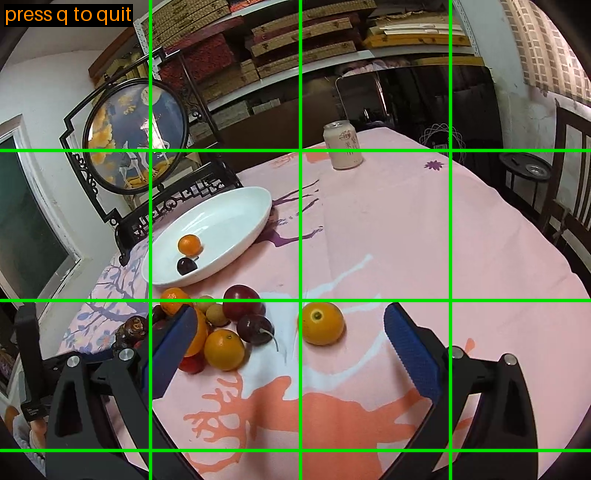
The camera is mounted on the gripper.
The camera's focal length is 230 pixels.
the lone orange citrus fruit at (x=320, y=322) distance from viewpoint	15.2 centimeters
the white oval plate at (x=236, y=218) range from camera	40.7 centimeters
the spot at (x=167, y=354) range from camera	7.5 centimeters
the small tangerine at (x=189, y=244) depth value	33.6 centimeters
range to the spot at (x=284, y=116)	106.5 centimeters
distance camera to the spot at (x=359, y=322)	17.0 centimeters
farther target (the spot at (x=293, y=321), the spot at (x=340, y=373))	the spot at (x=293, y=321)
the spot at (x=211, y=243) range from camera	36.6 centimeters
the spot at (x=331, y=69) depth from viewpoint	99.7 centimeters
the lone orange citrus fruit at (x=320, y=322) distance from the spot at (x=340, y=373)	4.3 centimeters
